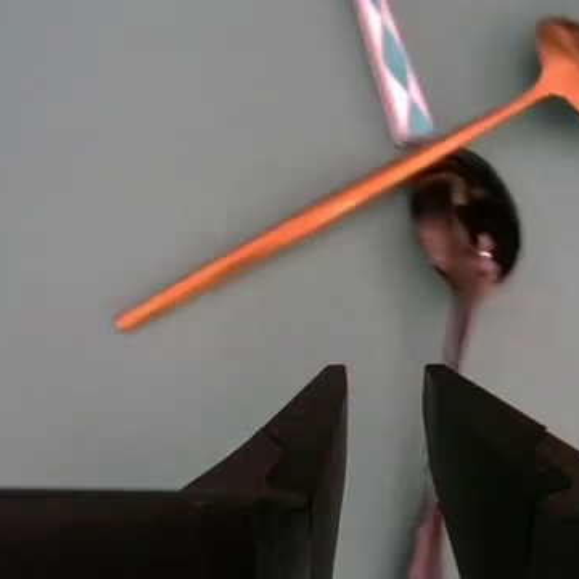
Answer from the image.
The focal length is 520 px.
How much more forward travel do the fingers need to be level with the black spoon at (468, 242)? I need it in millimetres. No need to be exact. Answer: approximately 62 millimeters
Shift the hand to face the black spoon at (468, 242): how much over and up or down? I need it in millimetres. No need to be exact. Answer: 32 millimeters right, 15 millimeters up
